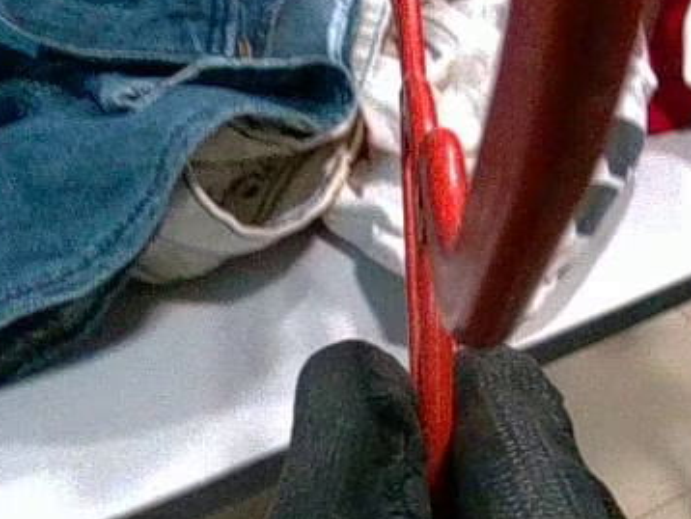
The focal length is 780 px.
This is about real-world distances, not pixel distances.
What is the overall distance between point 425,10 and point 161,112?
17.1cm

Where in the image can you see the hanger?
(556,58)

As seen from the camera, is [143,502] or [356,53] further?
[356,53]

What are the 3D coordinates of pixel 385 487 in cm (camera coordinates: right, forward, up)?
(0.3, 6.3, -1.9)

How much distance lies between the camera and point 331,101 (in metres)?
0.29

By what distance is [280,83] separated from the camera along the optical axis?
287 millimetres

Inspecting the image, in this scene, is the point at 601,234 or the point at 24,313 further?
the point at 601,234

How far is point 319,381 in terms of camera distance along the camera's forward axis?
78 millimetres

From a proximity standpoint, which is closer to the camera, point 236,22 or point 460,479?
point 460,479

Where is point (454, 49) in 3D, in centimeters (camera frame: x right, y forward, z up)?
(4.8, 34.9, 9.1)

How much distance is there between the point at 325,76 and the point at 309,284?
0.08 m

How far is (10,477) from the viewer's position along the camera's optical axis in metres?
0.23

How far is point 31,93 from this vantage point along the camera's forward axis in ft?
1.03

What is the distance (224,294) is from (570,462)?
25.2cm

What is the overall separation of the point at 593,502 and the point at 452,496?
0.046 ft

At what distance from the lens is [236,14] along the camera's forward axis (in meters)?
0.30

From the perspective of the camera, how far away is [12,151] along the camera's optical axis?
0.28 meters

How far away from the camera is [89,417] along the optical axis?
10.02 inches
